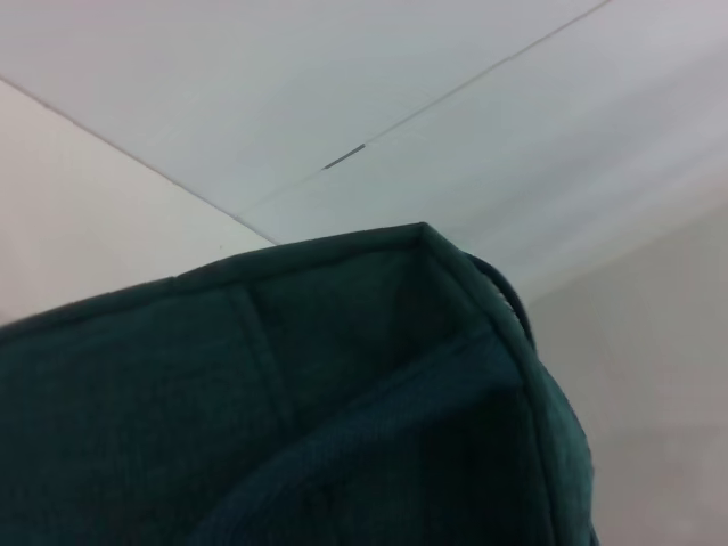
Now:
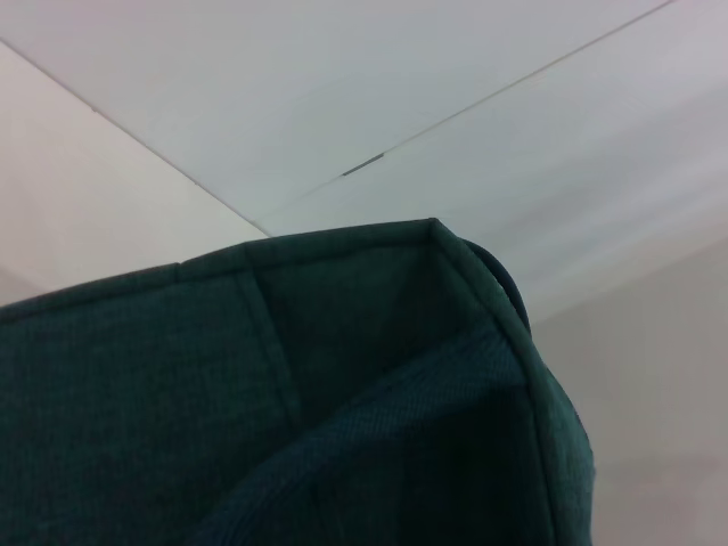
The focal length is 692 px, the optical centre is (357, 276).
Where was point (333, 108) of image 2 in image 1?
[311, 99]
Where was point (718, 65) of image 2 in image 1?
[708, 31]
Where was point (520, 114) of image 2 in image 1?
[506, 93]
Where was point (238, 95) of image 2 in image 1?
[211, 91]
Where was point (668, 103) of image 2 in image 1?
[658, 72]
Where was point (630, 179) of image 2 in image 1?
[623, 150]
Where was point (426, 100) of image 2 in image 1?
[408, 85]
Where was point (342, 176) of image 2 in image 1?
[326, 166]
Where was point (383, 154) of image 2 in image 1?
[365, 144]
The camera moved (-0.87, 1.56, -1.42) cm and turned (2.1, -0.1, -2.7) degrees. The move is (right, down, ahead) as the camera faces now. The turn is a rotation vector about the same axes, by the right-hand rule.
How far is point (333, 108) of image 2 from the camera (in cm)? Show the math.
In image 1: (311, 99)
Lens distortion: small
Corrected for the turn = (311, 99) rotated by (-2.1, 0.1, 2.7) degrees = (320, 124)
Parallax in y = 124 - 108 = 16 px
Pixels from centre = 124 - 276 = -152 px
Depth = (focal length * move down - pixels from centre * move ahead) / parallax = (692 * 1.56 - (-152) * (-1.42)) / 16 = (1079.52 - 215.84) / 16 = 863.68 / 16 = 54.0 cm
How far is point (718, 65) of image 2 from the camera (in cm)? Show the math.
In image 1: (708, 31)
Lens distortion: small
Corrected for the turn = (708, 31) rotated by (-2.1, 0.1, 2.7) degrees = (716, 76)
Parallax in y = 76 - 65 = 11 px
Pixels from centre = 76 - 276 = -200 px
Depth = (focal length * move down - pixels from centre * move ahead) / parallax = (692 * 1.56 - (-200) * (-1.42)) / 11 = (1079.52 - 284) / 11 = 795.52 / 11 = 72.3 cm
